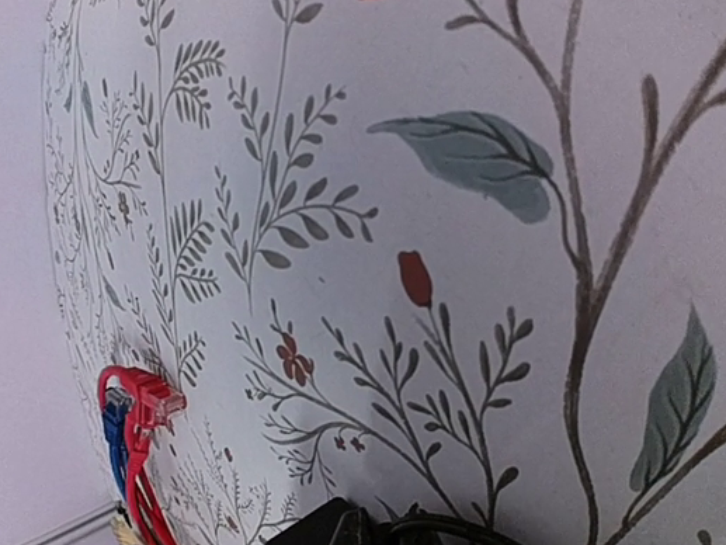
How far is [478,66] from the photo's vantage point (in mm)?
61

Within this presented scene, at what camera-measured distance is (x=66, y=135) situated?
23.1 centimetres

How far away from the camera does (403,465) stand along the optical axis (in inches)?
3.77

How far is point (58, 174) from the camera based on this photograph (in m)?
0.272

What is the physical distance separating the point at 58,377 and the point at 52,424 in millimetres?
91

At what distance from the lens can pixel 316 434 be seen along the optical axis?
0.117 metres

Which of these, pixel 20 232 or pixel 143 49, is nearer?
pixel 143 49

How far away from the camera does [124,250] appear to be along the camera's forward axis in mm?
192

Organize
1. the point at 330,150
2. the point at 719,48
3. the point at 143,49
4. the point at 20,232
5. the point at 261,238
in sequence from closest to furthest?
the point at 719,48 < the point at 330,150 < the point at 261,238 < the point at 143,49 < the point at 20,232

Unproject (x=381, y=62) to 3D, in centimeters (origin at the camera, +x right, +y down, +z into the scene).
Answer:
(0.3, -3.4, 7.2)

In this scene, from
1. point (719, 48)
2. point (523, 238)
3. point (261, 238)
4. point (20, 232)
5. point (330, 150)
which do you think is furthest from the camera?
point (20, 232)

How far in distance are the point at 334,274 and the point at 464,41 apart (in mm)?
51

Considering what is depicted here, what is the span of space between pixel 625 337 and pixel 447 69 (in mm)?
45

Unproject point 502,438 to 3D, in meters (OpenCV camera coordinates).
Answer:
(0.023, 0.028, 0.075)

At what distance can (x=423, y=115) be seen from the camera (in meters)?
0.070

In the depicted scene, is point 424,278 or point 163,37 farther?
point 163,37

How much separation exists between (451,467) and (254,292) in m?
0.063

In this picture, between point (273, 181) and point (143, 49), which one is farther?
point (143, 49)

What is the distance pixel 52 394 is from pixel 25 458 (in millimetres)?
133

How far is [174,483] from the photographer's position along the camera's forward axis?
25.7 cm

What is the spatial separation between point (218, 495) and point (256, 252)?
14.3 centimetres

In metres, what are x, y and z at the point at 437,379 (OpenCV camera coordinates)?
(0.013, 0.019, 0.083)

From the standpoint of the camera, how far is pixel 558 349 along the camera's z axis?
64mm
